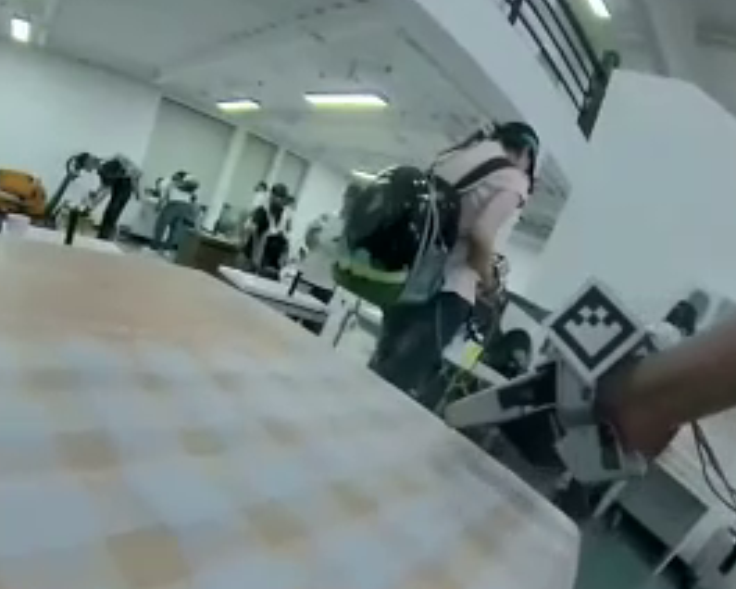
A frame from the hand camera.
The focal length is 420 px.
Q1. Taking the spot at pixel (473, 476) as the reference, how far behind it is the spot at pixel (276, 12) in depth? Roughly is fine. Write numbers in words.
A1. Two thousand nine hundred ninety millimetres

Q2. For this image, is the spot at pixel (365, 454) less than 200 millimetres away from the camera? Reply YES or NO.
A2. NO

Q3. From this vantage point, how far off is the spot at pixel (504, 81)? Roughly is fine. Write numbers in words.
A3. Three thousand one hundred thirty-four millimetres

